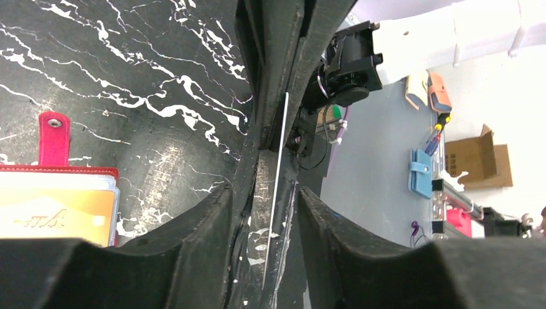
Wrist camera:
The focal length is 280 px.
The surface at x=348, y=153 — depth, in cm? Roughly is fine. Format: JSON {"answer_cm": 52}
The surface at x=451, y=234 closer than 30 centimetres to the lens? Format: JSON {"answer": false}
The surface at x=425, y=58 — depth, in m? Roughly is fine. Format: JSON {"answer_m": 0.32}
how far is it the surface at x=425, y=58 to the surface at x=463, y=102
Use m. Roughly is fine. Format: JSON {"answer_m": 2.29}
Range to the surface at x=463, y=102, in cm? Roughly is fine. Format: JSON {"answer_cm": 214}
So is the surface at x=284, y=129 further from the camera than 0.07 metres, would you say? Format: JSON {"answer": true}
